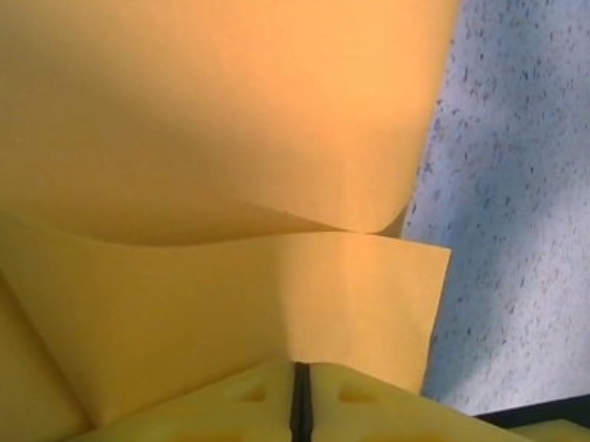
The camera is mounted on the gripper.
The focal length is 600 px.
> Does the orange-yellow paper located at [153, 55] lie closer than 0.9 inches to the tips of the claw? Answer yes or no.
no
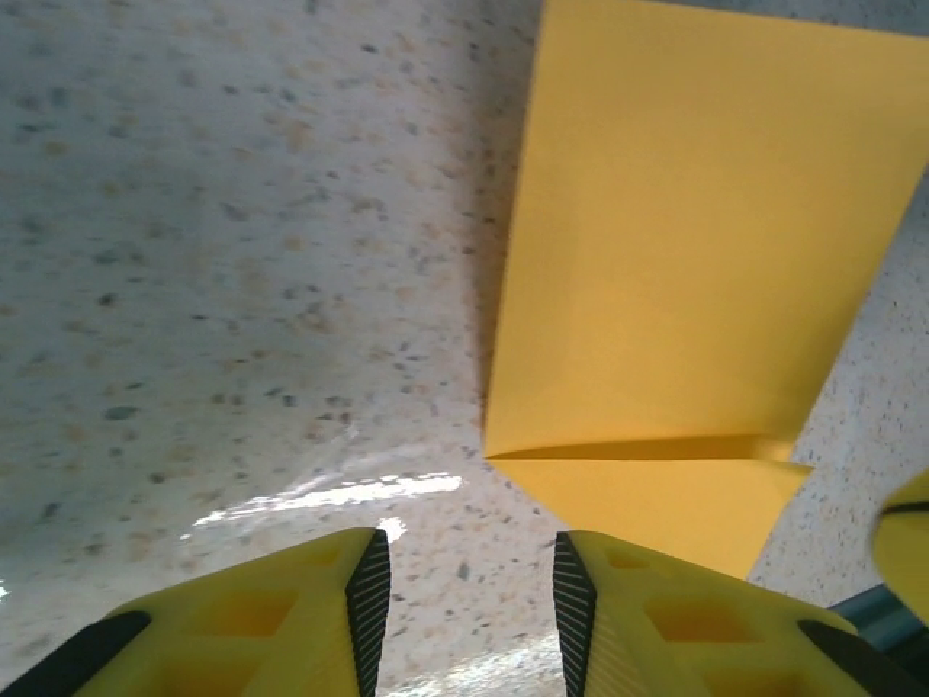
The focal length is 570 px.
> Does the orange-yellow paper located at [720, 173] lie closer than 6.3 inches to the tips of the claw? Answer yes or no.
yes
